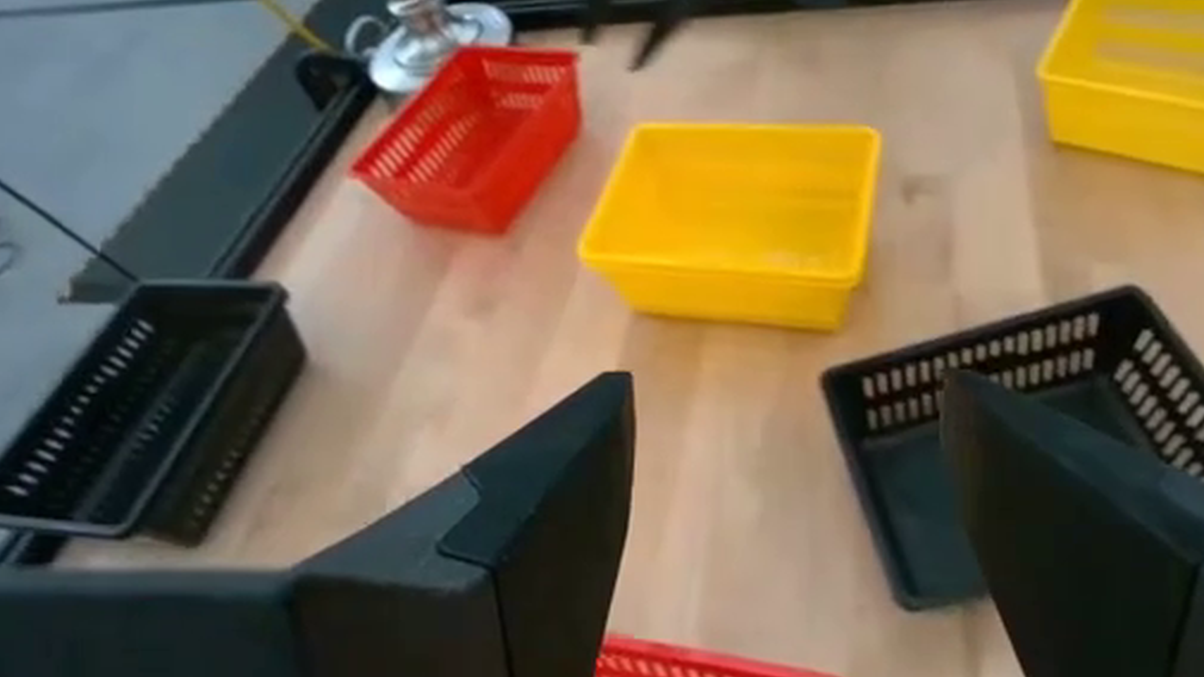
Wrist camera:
(1) After flipping this image so top swaps with bottom, is the black basket at (120, 466) on the right or left?
Solution: left
(2) To look directly at the yellow basket at (1190, 77), should a person facing the camera head-on turn left or right?
Solution: left
